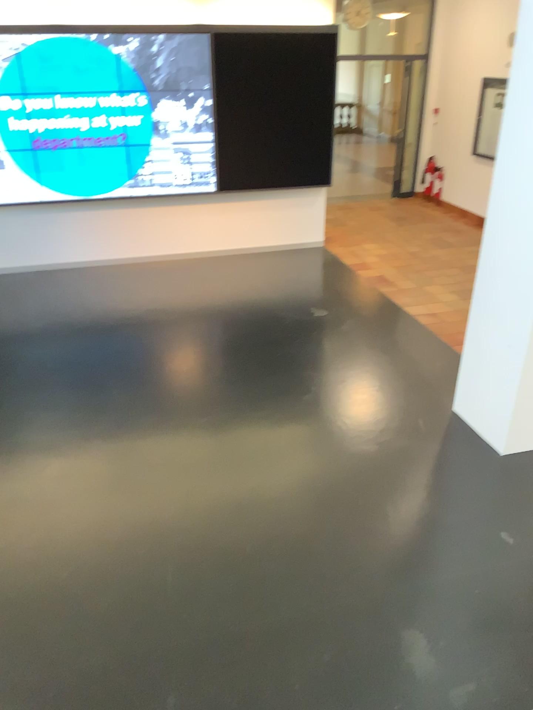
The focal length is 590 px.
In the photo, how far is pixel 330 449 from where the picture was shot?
4.09 m

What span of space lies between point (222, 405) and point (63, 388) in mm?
1317

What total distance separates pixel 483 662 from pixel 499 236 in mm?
2506

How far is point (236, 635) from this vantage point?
2783 millimetres

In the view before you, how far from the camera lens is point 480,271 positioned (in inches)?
158

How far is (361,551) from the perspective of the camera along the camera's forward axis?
323cm

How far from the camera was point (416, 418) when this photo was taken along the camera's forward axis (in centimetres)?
440

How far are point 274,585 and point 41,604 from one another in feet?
3.81

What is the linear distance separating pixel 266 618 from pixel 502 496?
171 centimetres

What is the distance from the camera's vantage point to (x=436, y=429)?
4.28 m

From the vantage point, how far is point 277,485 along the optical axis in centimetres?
375

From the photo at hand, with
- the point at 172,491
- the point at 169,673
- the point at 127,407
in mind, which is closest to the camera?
the point at 169,673

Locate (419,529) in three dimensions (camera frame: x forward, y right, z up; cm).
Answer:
(339, 88, -105)

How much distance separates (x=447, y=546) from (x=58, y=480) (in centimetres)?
240

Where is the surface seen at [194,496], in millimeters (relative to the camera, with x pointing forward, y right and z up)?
(3652, -439, -923)

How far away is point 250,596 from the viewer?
298 centimetres

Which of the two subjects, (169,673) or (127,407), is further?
(127,407)

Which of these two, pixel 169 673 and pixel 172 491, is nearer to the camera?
pixel 169 673

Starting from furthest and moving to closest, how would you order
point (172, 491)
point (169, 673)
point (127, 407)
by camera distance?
point (127, 407) → point (172, 491) → point (169, 673)

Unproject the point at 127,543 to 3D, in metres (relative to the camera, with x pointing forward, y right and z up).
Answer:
(3.29, -0.77, -1.09)

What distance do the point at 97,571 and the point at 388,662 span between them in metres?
1.53

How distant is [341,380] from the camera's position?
4.91 m
